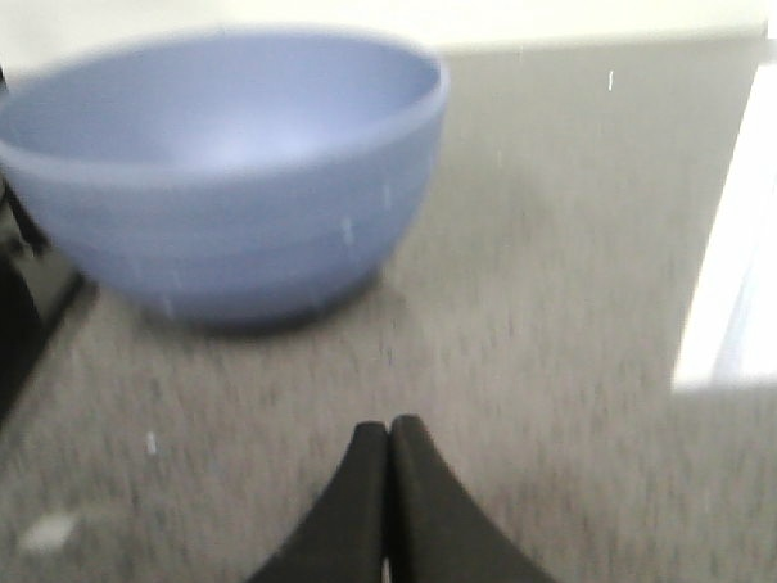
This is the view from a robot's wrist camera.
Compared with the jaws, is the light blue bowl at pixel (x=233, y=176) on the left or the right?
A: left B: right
A

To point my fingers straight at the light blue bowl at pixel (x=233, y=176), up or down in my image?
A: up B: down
A

